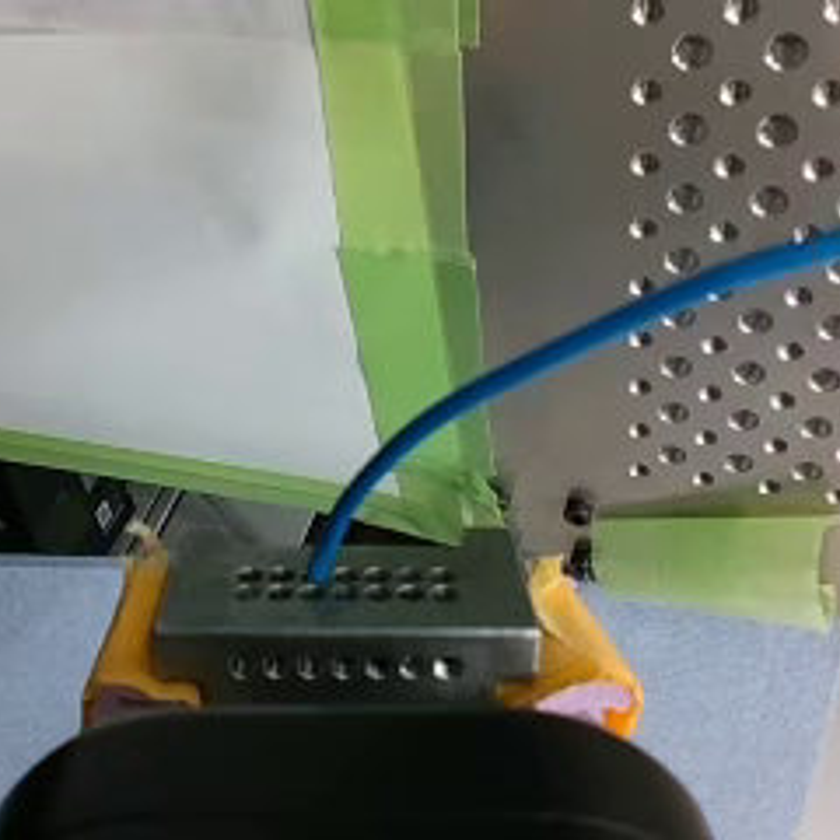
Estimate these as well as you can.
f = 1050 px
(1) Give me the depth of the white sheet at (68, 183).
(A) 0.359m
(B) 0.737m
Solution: A
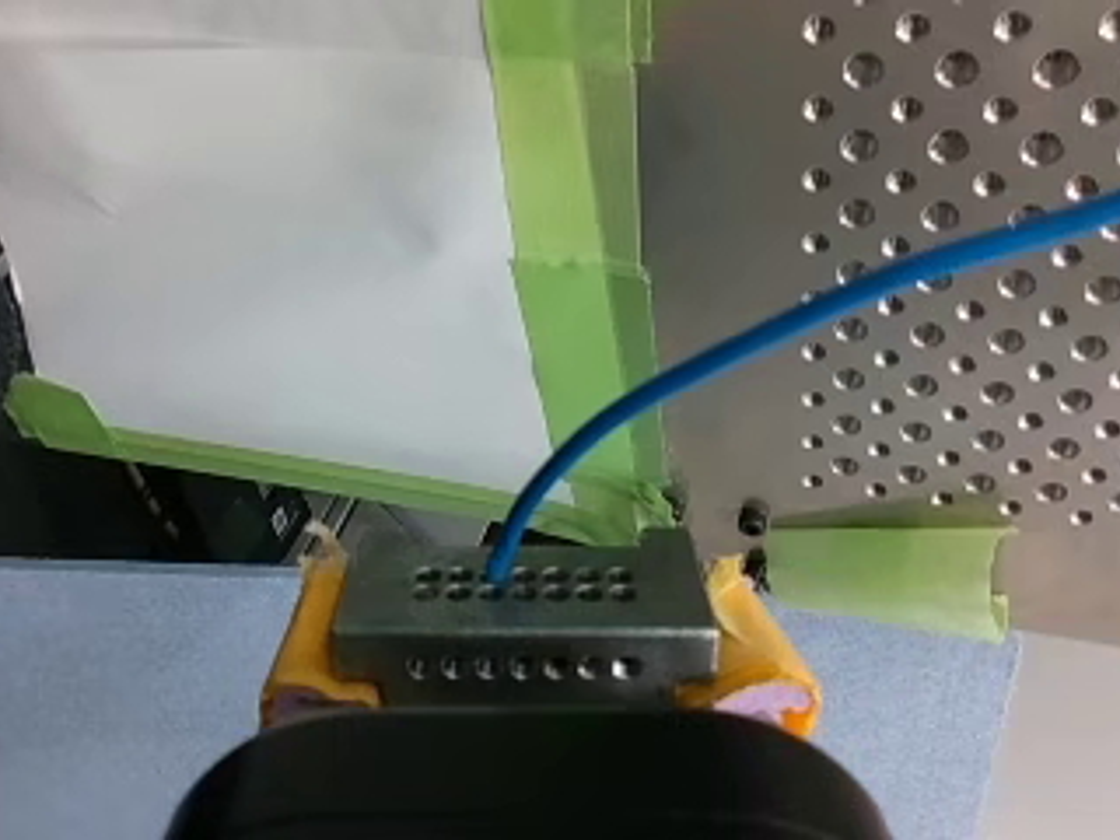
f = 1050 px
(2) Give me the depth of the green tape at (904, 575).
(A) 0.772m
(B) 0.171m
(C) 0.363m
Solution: C
